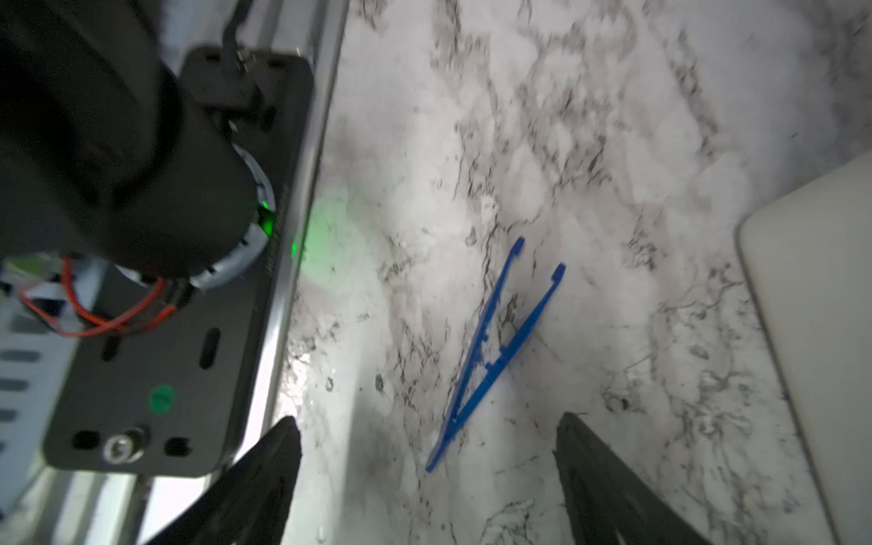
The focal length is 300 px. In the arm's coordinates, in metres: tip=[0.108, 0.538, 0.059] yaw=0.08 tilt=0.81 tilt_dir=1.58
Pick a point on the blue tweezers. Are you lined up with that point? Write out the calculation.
Blue tweezers: pixel (458, 413)
Going straight down, the gripper lands at: (414, 418)
Error right in the image ~ 0.019 m
Error up in the image ~ 0.001 m
Image right, in the arm's axes = (cos(yaw), sin(yaw)) = (cos(0.08), sin(0.08)) = (0.997, 0.080)
Image up, in the arm's axes = (-sin(yaw), cos(yaw)) = (-0.080, 0.997)
Move = error right * image right + error up * image up = 0.019 * (0.997, 0.080) + 0.001 * (-0.080, 0.997) = (0.019, 0.003) m
Goal = tip + move = (0.108, 0.538) + (0.019, 0.003) = (0.127, 0.541) m
Distance to move = sqrt(0.019**2 + 0.003**2) = 0.019 m
Lined up (within 0.02 m)? 0.019 < 0.02, so yes
